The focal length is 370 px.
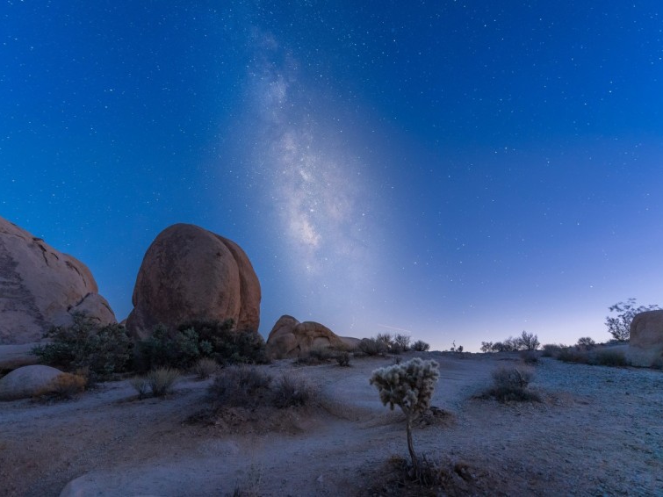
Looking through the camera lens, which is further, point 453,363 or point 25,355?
point 453,363

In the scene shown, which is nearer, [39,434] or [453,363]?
[39,434]

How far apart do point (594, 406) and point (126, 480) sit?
29.8 ft

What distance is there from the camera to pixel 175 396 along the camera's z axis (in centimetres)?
922

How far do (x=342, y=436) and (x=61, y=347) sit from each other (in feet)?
31.8

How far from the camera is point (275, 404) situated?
26.7 ft

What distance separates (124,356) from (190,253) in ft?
20.9

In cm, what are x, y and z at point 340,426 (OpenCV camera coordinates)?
(17, 374, 782)

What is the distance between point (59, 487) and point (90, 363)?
7.63 m

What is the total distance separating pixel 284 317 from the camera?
25.7 meters

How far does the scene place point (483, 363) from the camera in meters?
18.1

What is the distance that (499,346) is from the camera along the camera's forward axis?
2821 centimetres

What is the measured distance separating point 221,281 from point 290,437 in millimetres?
11914

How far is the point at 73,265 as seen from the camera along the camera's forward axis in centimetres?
2106

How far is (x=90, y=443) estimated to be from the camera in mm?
6266

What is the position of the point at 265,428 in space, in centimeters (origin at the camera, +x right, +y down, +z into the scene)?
(-132, 358, 733)

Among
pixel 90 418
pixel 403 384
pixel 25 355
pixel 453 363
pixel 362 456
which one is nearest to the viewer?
pixel 403 384

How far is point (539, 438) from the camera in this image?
585 cm

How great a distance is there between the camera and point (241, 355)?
14.6 m

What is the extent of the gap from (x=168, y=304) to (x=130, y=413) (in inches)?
389

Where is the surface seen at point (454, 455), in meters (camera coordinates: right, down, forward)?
(1.60, 2.71, 4.94)

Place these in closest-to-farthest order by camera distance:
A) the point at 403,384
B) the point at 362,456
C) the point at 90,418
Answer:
the point at 403,384, the point at 362,456, the point at 90,418

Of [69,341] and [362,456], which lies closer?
[362,456]
